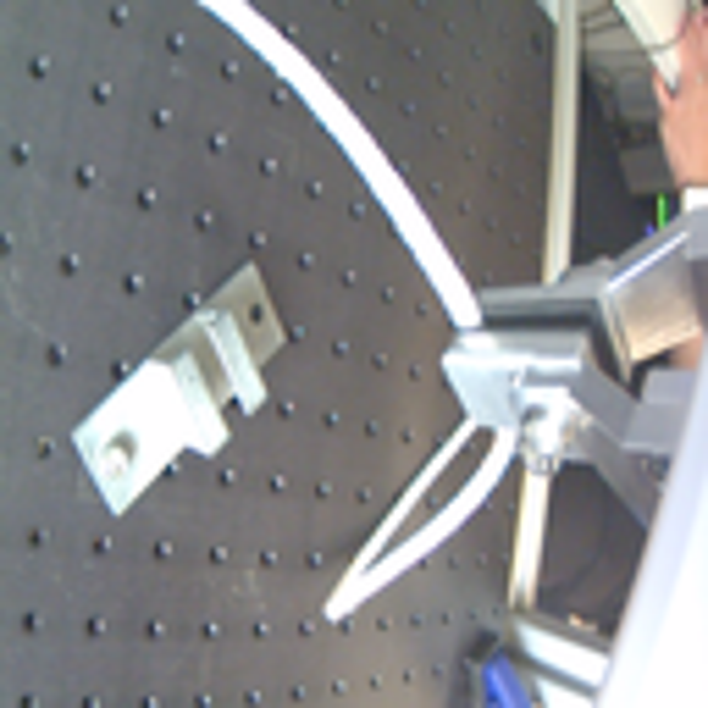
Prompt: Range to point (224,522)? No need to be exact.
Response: About 0.24 meters.

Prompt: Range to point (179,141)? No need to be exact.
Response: About 0.22 meters.

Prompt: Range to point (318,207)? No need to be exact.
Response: About 0.26 meters.

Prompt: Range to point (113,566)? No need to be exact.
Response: About 0.21 meters.

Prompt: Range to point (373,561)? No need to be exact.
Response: About 0.28 meters.

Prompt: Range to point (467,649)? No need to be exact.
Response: About 0.33 meters.

